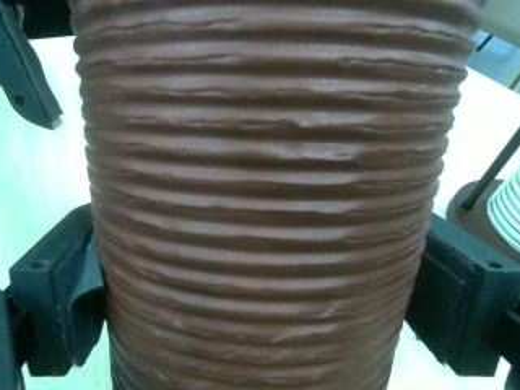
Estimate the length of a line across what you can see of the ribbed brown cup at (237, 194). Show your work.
Physical span ≈ 6.0 cm
Edges: (93, 194), (434, 194)
Span in the image = 434 − 93 = 341 px
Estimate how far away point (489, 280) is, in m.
0.062
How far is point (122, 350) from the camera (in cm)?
6.8
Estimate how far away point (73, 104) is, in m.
0.335
